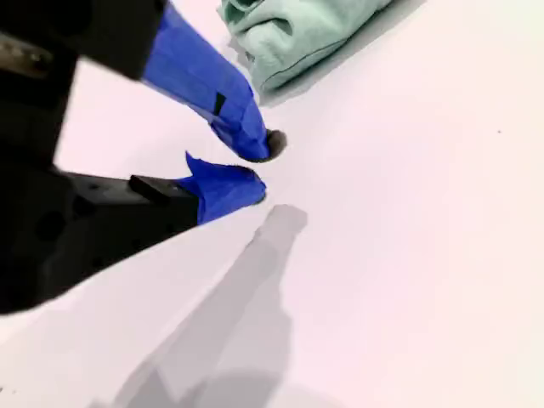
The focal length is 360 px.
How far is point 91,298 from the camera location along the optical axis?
0.607 feet

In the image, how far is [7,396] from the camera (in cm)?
16.7

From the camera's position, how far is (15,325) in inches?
7.90

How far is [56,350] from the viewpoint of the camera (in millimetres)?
172
